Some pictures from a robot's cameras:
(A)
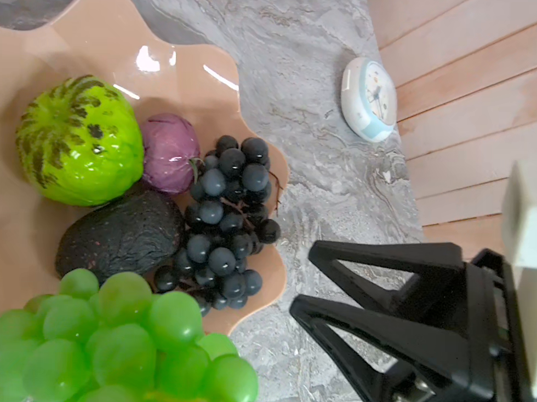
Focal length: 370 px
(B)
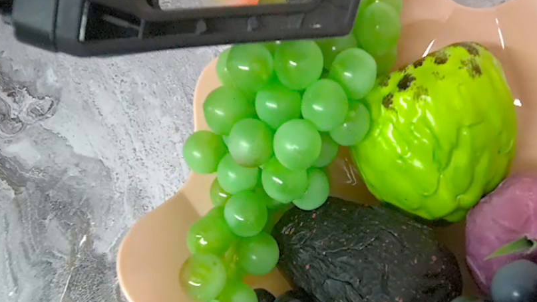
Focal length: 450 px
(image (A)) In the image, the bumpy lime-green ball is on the left.
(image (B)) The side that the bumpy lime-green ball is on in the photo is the right.
